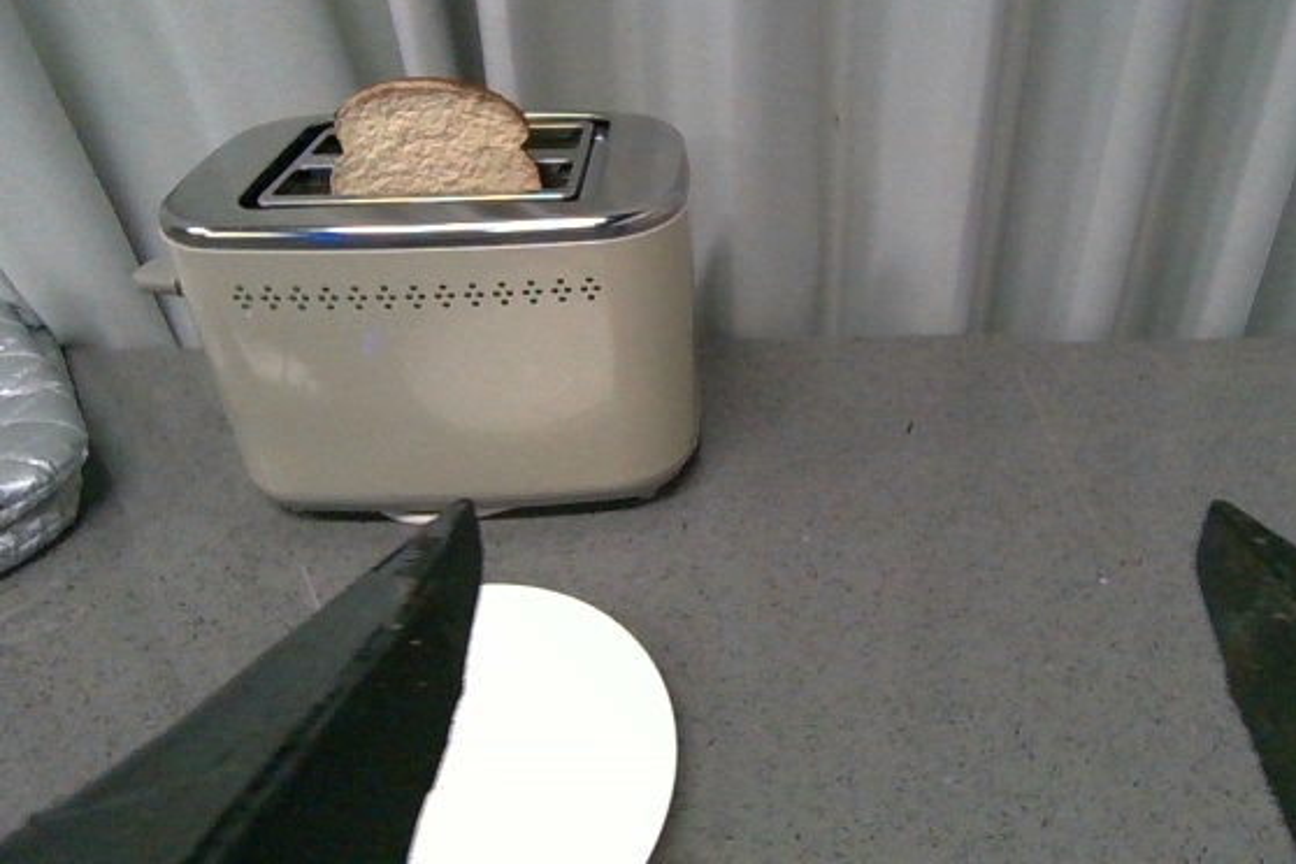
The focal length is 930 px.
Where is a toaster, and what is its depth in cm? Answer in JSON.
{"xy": [444, 342], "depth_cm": 44.3}
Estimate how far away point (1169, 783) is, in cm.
37.3
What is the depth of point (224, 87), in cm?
56.3
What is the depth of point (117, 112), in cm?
61.1
